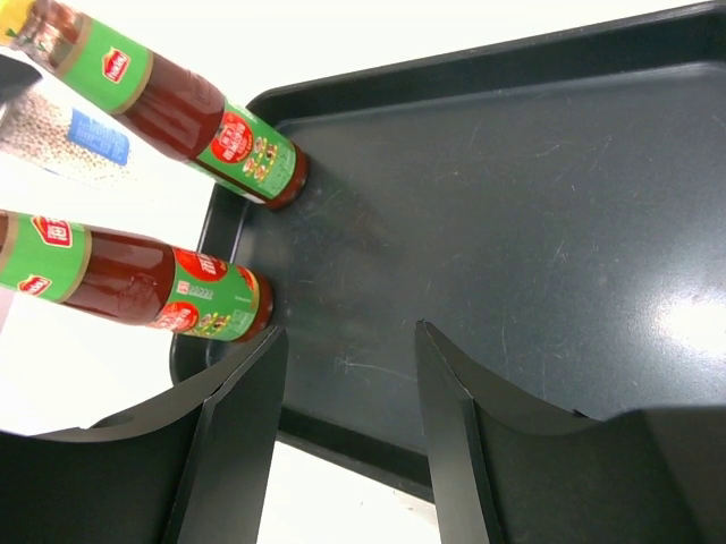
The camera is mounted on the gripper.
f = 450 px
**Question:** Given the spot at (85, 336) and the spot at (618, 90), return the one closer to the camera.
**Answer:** the spot at (618, 90)

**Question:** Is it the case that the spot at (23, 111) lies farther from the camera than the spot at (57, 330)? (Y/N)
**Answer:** N

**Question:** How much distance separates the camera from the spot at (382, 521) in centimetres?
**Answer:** 23.7 centimeters

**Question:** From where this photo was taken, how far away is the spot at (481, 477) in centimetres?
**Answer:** 6.3 centimeters

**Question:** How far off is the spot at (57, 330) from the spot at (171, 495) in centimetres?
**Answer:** 51.6 centimeters

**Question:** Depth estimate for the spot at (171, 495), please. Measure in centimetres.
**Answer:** 6.2 centimeters

